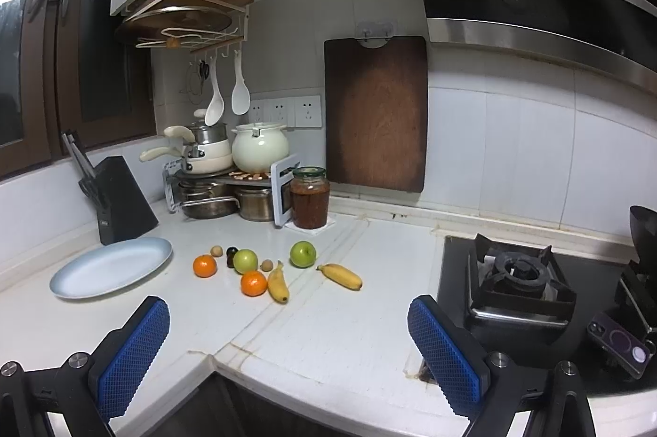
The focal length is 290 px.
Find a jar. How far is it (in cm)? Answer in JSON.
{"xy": [308, 187], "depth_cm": 69.3}
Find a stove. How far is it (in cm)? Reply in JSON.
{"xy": [528, 301], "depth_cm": 31.3}
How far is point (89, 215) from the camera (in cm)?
69.5
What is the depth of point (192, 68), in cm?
83.0
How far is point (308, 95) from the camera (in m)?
0.765
